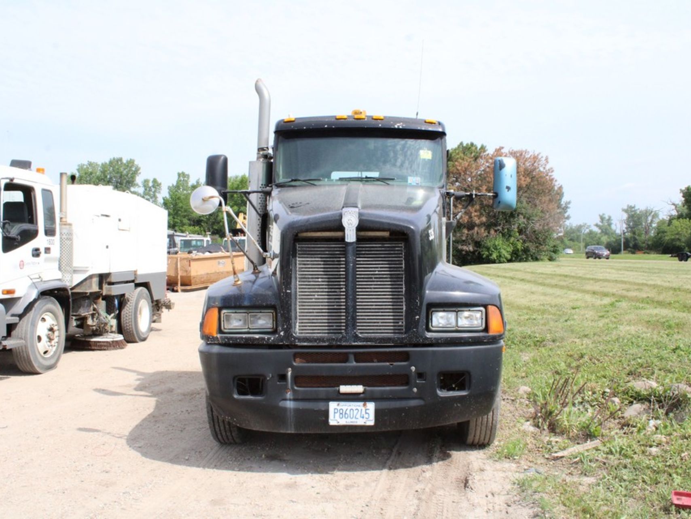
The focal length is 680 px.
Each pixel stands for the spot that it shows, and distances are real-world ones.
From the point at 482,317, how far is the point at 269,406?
1616 millimetres

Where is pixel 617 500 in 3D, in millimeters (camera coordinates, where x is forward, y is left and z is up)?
(3939, -1581, -1403)

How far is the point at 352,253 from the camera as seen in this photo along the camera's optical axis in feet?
15.7

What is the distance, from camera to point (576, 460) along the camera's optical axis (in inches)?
188

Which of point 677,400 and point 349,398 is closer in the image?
point 349,398

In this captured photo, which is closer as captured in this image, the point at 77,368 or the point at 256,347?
the point at 256,347

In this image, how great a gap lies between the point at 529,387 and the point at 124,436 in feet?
13.2

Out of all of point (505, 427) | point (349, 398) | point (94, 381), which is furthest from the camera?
point (94, 381)

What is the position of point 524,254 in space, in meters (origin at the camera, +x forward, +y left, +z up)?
(45.35, -11.97, 0.35)

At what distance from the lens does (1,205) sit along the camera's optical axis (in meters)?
8.35

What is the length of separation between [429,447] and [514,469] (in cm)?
89

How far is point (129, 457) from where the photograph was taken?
5304 millimetres

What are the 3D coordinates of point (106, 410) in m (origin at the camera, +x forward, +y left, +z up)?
(6.92, 2.41, -1.52)

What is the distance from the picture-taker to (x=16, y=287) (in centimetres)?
846

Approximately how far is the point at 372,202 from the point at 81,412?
374 centimetres

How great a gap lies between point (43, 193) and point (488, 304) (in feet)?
22.5

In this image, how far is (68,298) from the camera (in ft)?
32.7

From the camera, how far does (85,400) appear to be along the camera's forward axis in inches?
290

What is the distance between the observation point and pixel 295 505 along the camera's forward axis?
4.23 metres

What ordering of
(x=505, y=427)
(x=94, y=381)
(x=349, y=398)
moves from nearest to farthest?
(x=349, y=398) < (x=505, y=427) < (x=94, y=381)

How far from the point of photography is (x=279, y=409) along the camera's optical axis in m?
4.73

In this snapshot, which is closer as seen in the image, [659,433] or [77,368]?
[659,433]

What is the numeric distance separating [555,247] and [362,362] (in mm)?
43909
